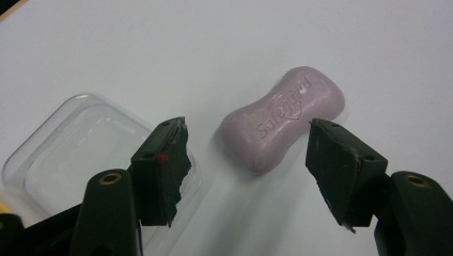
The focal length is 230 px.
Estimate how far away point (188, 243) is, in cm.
15.7
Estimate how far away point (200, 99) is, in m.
0.203
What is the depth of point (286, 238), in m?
0.153
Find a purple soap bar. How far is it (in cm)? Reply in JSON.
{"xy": [262, 128], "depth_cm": 15.2}
